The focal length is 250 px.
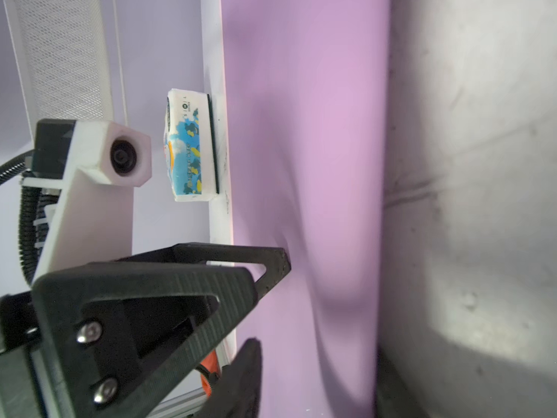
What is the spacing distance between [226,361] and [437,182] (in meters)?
0.469

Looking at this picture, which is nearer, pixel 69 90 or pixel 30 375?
pixel 30 375

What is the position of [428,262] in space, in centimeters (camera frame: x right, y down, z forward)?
(4.3, 1.4, 6.8)

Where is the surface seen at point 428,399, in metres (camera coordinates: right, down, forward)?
(0.045, 0.053, 0.072)

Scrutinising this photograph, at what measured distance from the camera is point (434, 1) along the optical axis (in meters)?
0.056

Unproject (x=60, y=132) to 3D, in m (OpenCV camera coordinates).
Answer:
(-0.107, -0.036, 0.138)

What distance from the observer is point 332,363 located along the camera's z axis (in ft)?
0.340

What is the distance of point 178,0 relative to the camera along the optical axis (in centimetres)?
43.4

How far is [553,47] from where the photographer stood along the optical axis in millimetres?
39

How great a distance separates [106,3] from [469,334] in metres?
0.556

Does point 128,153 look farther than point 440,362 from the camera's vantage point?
Yes

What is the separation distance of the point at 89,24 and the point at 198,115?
6.00 inches

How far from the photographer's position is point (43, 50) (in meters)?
0.335

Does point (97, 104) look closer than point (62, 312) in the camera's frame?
No

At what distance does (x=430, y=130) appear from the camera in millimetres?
62

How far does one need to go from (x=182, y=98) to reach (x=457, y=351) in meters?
0.393

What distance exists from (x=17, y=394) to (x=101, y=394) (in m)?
0.025

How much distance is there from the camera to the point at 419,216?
0.070 metres

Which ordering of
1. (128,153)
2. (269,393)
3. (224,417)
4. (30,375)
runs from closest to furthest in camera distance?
(224,417), (30,375), (128,153), (269,393)

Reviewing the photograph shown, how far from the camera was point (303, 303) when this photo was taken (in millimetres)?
138

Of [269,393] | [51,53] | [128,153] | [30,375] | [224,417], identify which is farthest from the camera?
[51,53]

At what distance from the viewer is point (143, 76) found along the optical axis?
1.473 ft

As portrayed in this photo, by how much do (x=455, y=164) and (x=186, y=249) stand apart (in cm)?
15.6
